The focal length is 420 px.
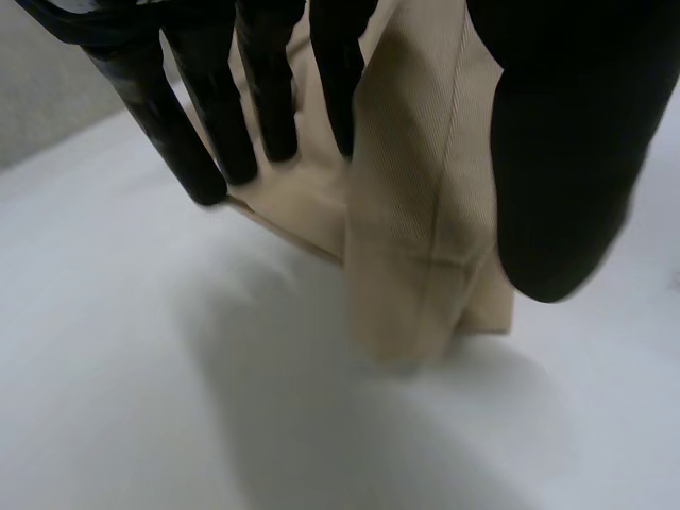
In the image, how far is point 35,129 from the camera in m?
0.553

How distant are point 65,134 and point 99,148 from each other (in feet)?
0.290

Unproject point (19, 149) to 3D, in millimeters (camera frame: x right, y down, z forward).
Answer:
(-428, -146, 551)

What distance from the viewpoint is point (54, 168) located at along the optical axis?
518 mm

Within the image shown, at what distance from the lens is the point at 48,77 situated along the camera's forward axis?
540 mm

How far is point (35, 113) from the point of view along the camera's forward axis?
547 mm

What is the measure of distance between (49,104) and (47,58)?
0.056 m

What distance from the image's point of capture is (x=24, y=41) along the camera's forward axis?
20.23 inches

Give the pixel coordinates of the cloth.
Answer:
(425, 213)

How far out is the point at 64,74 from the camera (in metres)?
0.549

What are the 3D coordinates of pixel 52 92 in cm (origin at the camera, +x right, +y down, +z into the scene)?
(-38.3, -22.0, 54.9)

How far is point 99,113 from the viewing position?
58.9 cm

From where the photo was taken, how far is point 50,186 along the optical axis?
0.486 metres
